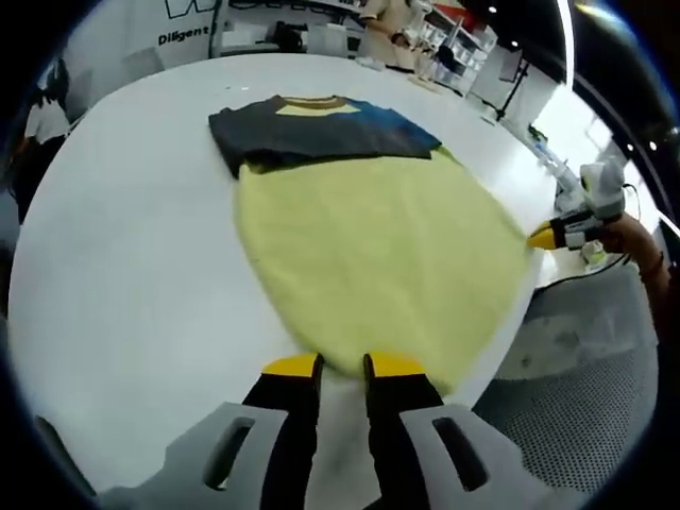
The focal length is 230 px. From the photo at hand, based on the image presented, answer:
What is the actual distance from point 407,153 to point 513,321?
0.251 metres

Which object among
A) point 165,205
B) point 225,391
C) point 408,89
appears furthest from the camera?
point 408,89

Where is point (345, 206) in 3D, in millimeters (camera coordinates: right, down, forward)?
(0, -42, 195)

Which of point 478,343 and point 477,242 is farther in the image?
point 477,242

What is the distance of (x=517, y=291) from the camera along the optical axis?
8.10 inches

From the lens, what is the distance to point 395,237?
19.1cm

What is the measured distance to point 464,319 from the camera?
0.164 meters

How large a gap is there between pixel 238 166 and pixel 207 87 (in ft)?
1.182

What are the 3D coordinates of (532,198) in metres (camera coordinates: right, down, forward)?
(0.485, -0.146, 0.420)

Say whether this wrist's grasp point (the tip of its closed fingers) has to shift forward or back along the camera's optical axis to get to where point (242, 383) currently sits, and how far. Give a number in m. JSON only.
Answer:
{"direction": "back", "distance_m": 0.021}

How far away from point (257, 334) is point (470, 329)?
162mm

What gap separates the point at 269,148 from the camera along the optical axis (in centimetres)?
19.2

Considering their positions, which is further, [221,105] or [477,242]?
[221,105]

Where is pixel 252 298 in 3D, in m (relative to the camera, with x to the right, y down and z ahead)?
(-0.059, 0.027, 0.133)

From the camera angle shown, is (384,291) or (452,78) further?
(452,78)

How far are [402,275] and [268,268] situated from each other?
0.099 m

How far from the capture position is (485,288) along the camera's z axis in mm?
190

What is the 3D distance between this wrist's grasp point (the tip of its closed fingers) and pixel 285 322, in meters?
0.036

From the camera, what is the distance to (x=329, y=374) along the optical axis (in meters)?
0.120

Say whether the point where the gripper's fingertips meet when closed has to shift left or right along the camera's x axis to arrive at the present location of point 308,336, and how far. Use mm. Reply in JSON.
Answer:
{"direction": "left", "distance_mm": 19}

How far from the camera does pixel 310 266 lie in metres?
0.155

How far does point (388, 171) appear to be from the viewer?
0.806ft

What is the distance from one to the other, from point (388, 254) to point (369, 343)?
0.074 m

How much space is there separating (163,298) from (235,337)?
60 millimetres

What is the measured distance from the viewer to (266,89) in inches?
13.09

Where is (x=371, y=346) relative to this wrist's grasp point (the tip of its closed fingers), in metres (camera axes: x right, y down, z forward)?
(0.019, 0.008, 0.009)

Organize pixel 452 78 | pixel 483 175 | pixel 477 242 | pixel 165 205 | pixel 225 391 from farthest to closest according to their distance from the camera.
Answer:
pixel 452 78 → pixel 483 175 → pixel 477 242 → pixel 165 205 → pixel 225 391
